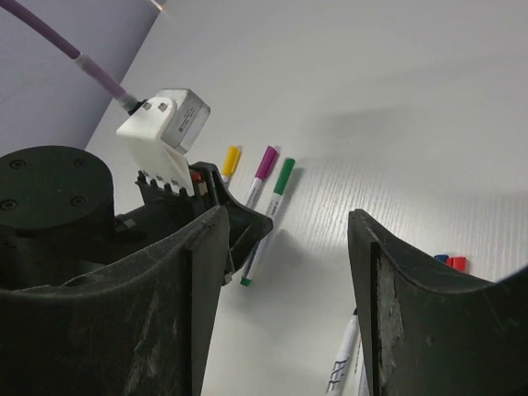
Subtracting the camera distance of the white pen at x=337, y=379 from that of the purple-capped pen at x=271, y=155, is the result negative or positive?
positive
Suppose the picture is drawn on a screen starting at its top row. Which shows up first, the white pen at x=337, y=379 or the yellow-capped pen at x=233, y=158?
the yellow-capped pen
